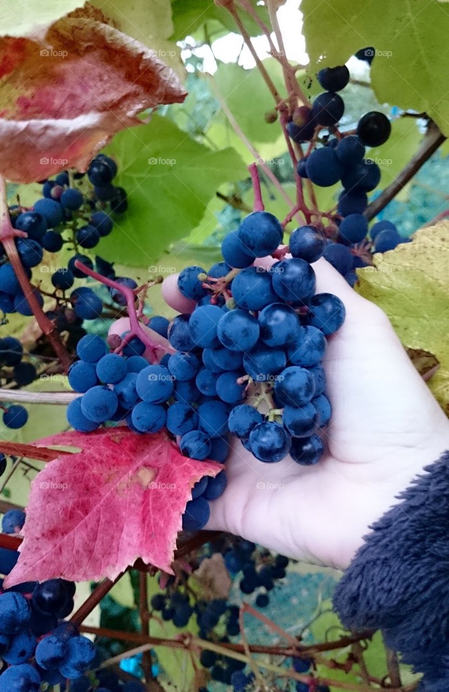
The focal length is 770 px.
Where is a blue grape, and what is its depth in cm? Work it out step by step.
Position in the image: (259, 234)
Endpoints: (253, 256), (266, 212)
Span in the image = sqrt((266 - 253)^2 + (256 - 212)^2) = 46 px
Real span: about 1.5 cm
Distance from the camera = focal length * real span / span in the image = 770 * 1.5 / 46 = 25.1 cm
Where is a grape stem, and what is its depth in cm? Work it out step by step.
Position in the image: (130, 310)
Endpoints: (77, 259), (157, 361)
Span in the image = sqrt((157 - 77)^2 + (361 - 259)^2) = 130 px
Real span: about 4.9 cm
Distance from the camera = focal length * real span / span in the image = 770 * 4.9 / 130 = 29.0 cm
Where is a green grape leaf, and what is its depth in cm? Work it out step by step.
Position in the image: (163, 189)
Endpoints: (120, 261), (191, 139)
Span in the image = sqrt((191 - 120)^2 + (261 - 139)^2) = 141 px
Real span: about 6.7 cm
Distance from the camera = focal length * real span / span in the image = 770 * 6.7 / 141 = 36.6 cm
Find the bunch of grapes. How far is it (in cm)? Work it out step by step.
Position in the image: (343, 170)
Endpoints: (324, 70), (353, 284)
Span in the image = sqrt((353 - 324)^2 + (284 - 70)^2) = 216 px
Real span: about 9.1 cm
Distance from the camera = focal length * real span / span in the image = 770 * 9.1 / 216 = 32.4 cm
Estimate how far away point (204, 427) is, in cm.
28.1
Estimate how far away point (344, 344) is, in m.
0.281
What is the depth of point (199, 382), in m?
0.279
